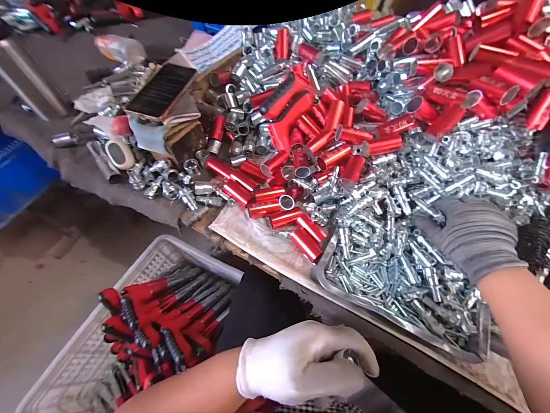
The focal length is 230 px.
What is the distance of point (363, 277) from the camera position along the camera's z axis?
39.8 centimetres

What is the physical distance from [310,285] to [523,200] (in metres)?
0.405

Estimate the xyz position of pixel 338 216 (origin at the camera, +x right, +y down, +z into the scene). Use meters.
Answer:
(0.127, 0.020, 0.458)

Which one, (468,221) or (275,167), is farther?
(275,167)

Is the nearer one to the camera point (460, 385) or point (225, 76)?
point (460, 385)

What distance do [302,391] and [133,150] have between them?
547 mm

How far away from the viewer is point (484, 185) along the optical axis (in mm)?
385

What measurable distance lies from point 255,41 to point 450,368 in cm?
78.5

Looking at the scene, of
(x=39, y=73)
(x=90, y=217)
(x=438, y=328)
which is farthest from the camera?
(x=90, y=217)

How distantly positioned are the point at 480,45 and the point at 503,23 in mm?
53

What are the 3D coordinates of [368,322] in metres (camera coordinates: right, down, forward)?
(0.149, 0.185, 0.369)

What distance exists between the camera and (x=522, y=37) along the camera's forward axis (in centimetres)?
40.8

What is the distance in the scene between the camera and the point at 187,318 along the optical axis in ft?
2.172

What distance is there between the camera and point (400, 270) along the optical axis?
0.403 metres

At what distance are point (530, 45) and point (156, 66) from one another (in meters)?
0.711

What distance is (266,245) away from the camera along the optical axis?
1.422 ft

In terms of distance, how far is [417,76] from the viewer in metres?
0.481

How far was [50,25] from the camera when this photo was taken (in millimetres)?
784

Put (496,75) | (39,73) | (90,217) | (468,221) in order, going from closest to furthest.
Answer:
1. (468,221)
2. (496,75)
3. (39,73)
4. (90,217)

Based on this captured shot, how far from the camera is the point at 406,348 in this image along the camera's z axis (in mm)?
359

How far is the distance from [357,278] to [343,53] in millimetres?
529

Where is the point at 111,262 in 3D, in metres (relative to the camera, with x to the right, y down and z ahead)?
(-0.884, 0.303, 1.249)

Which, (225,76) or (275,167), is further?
(225,76)
